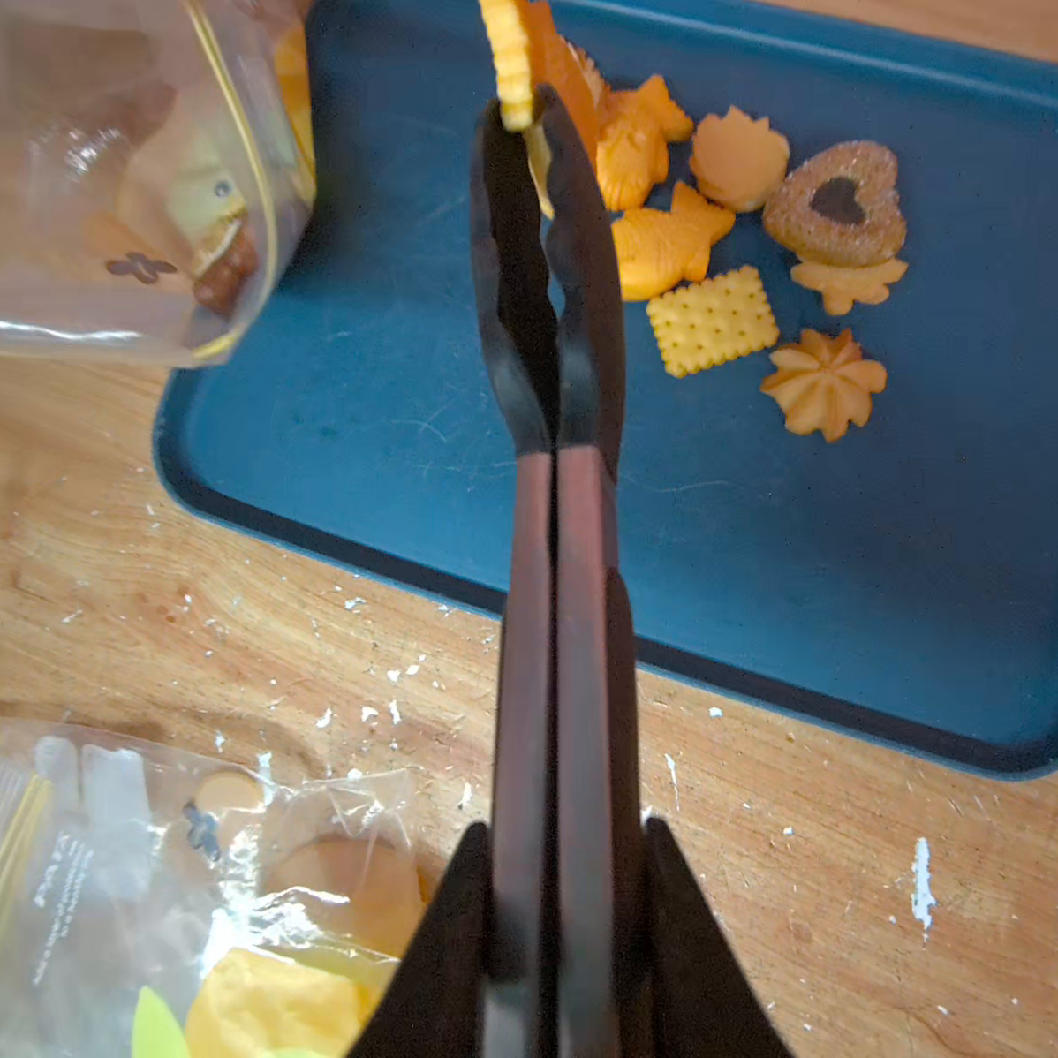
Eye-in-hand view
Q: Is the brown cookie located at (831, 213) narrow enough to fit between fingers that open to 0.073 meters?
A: yes
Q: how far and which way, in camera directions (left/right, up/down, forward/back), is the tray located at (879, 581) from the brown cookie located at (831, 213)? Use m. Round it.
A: right: 0.02 meters, down: 0.13 meters and forward: 0.00 meters
